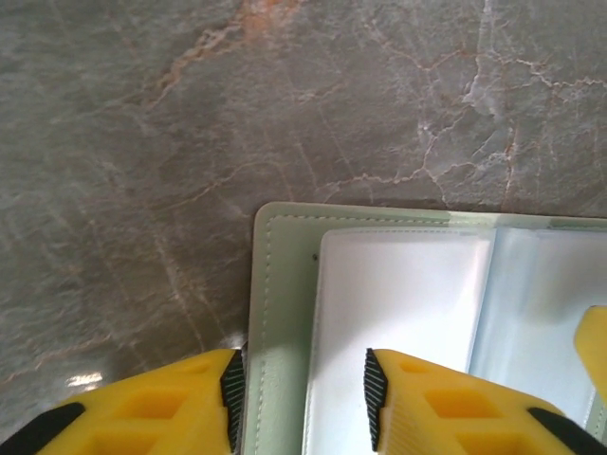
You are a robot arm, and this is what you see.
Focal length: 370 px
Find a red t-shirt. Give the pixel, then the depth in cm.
not in frame
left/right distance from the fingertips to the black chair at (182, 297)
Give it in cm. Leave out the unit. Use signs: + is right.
no black chair in this image
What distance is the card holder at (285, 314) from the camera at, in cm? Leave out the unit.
10.3
